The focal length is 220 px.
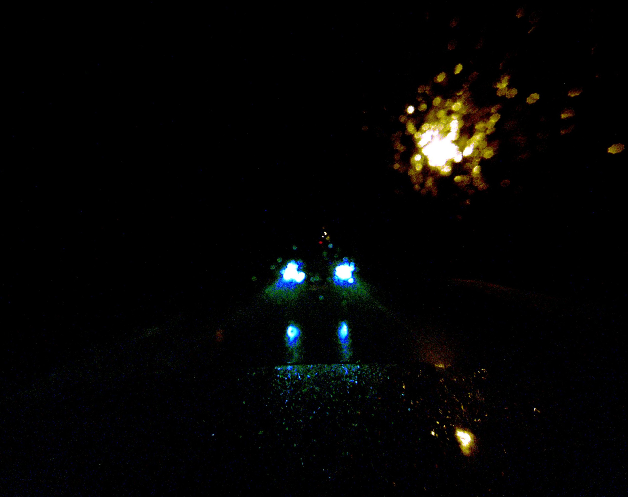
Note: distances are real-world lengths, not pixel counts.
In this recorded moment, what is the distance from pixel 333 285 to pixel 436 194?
12.4m

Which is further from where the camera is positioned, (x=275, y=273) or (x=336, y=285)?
(x=275, y=273)

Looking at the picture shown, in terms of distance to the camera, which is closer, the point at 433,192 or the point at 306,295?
the point at 306,295

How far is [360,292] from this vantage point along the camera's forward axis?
796cm

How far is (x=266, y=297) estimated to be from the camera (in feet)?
24.5

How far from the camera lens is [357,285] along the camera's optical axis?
928 centimetres

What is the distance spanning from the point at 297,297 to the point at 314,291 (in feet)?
1.60

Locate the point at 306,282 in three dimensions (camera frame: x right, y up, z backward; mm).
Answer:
(-236, -813, -5694)

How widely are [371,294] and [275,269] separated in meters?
10.2

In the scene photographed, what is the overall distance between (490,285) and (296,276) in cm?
806

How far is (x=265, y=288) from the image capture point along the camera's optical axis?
29.4ft

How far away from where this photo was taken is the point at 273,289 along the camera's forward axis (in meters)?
8.97

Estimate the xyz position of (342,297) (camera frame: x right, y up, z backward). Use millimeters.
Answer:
(742, -1253, -5933)

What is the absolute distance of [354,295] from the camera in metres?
7.49

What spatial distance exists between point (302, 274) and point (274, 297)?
2.06m

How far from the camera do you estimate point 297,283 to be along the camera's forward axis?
5702 mm

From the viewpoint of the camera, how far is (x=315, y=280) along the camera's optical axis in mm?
5694

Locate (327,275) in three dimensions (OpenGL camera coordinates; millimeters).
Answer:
(339, -658, -5849)

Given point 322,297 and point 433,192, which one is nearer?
point 322,297

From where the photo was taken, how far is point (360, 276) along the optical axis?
11.8 metres

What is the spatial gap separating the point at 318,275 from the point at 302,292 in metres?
0.64
